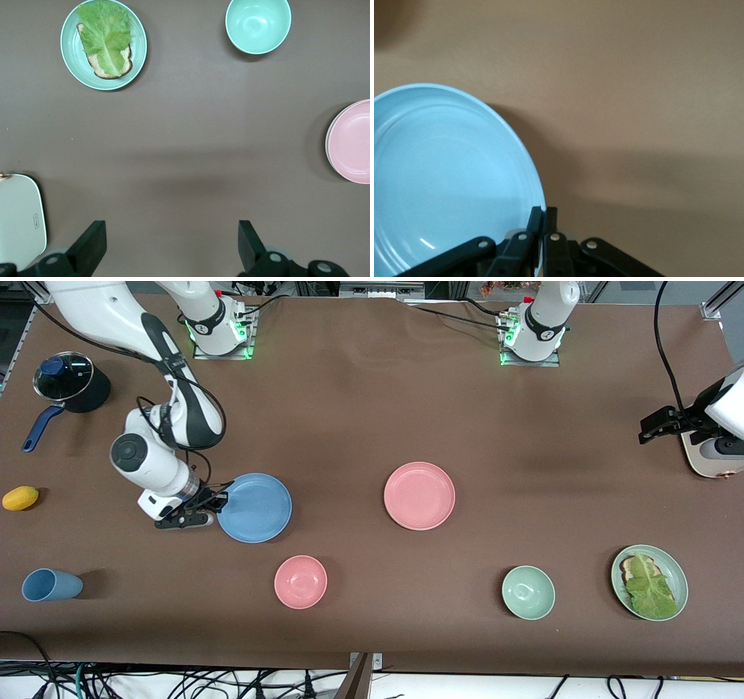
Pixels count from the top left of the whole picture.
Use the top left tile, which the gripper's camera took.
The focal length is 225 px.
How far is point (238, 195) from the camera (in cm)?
57.2
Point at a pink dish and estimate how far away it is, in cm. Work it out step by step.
Pixel: (352, 142)
Endpoints: (347, 107), (347, 179)
Apparent size = 179 − 107 = 72 px
Real size ≈ 17.2 cm
Distance = focal length × real size / apparent size = 225 × 17.2 / 72 = 53.8 cm
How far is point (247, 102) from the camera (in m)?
0.536
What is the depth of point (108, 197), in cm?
58.7
